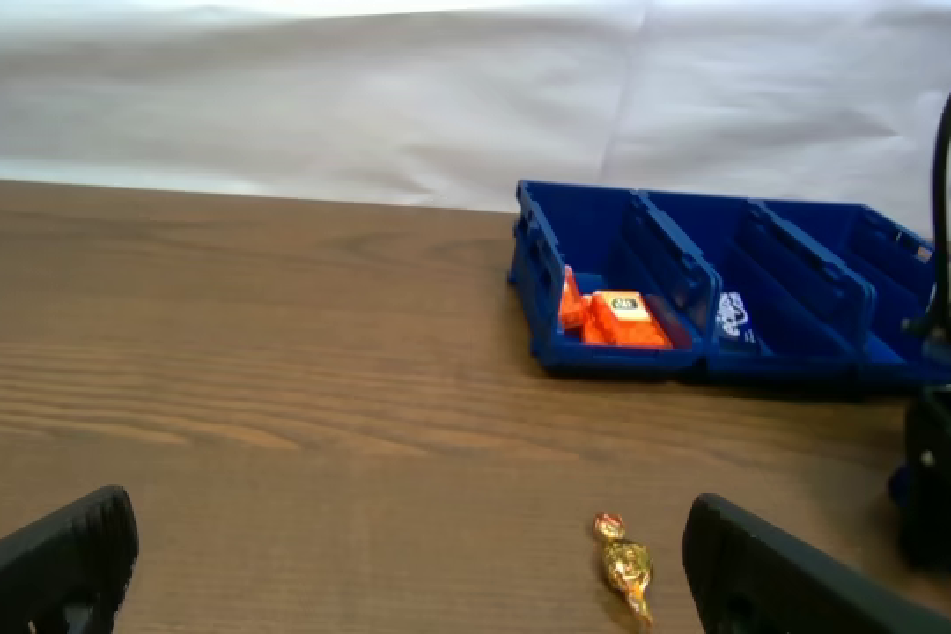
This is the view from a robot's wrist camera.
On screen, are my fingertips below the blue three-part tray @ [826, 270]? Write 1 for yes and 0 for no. 1
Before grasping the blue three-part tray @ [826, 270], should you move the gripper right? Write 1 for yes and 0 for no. 1
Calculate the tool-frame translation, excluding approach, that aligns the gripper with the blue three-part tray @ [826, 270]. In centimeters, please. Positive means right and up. 26.6, -6.5
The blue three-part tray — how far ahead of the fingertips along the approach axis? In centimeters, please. 29.8
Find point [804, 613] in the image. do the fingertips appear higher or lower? higher
